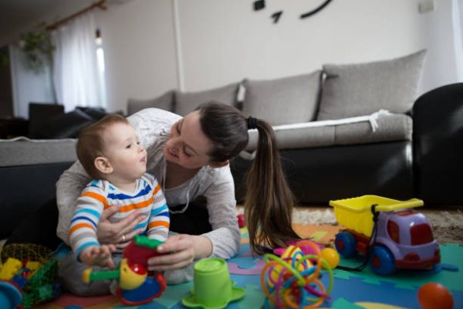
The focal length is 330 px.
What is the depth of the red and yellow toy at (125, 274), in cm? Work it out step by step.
Edges: (82, 279), (165, 279)
Real size: about 18.4 cm
Apparent size = 165 - 82 = 83 px
Distance from the camera = focal length * real size / apparent size = 330 * 18.4 / 83 = 73.2 cm
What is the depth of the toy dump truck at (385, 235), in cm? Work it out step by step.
Edges: (334, 245), (439, 245)
Real size: about 27.2 cm
Apparent size = 439 - 334 = 105 px
Distance from the camera = focal length * real size / apparent size = 330 * 27.2 / 105 = 85.5 cm
